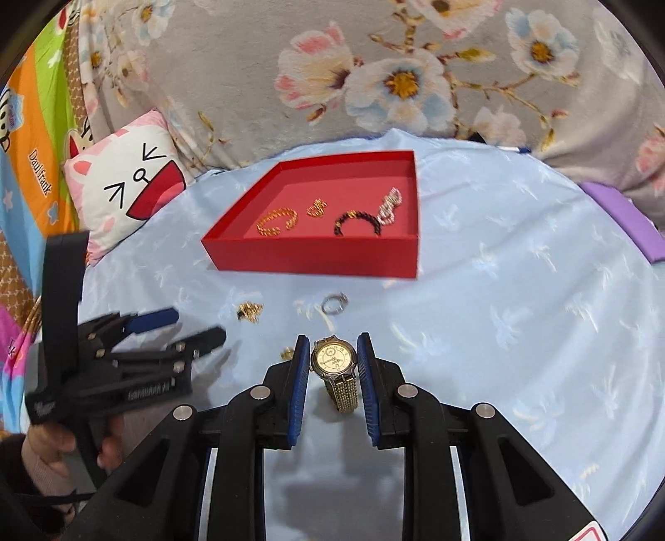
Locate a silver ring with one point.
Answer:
(334, 303)

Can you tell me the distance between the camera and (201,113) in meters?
0.488

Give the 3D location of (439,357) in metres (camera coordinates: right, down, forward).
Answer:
(0.078, 0.058, 0.175)

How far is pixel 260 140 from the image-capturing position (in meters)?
0.553

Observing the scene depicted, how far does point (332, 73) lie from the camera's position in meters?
0.389

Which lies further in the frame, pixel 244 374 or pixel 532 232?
pixel 532 232

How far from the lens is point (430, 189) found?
34.8cm

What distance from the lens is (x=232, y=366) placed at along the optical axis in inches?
7.85

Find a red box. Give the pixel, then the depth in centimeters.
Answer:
(315, 256), 24.5 centimeters

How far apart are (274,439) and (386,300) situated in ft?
0.584

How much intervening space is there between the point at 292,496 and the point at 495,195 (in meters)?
0.417

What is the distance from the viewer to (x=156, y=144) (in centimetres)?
49.7

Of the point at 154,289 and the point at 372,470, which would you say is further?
the point at 154,289

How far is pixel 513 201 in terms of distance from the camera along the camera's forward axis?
0.992 feet

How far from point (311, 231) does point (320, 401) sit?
0.219 meters

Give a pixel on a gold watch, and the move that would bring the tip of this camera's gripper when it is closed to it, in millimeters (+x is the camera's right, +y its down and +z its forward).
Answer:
(334, 360), offset (-1, 1, -13)

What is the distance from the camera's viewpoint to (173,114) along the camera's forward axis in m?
0.504

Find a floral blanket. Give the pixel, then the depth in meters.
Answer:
[374, 75], 0.377 meters

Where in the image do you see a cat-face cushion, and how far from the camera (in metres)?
[124,187], 0.447 metres

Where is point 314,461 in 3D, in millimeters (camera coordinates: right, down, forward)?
(-13, 115, 134)

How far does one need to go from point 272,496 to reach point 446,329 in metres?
0.178

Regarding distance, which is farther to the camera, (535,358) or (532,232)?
(532,232)
